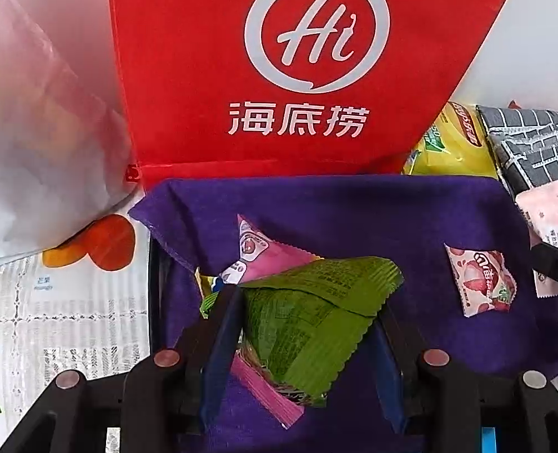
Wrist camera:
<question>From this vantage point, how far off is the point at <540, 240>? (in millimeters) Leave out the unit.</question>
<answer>167</answer>
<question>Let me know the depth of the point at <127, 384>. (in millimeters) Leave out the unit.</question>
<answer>66</answer>
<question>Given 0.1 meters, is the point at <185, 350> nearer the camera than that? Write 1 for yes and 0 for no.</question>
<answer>1</answer>
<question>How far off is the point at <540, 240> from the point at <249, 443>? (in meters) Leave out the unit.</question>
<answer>0.219</answer>
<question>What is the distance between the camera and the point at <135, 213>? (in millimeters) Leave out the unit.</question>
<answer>221</answer>
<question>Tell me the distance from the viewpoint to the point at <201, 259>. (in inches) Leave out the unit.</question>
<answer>9.5</answer>
